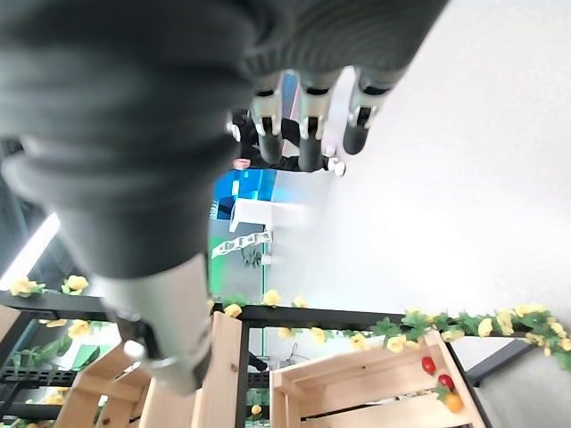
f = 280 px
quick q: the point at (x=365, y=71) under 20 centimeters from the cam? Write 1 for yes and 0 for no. 1
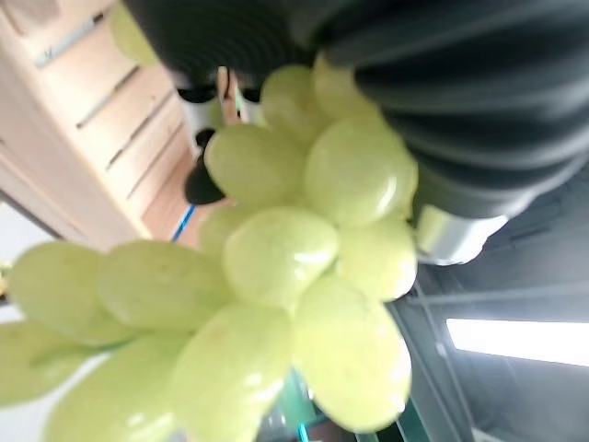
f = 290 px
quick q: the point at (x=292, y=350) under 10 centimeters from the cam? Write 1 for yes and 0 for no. 1
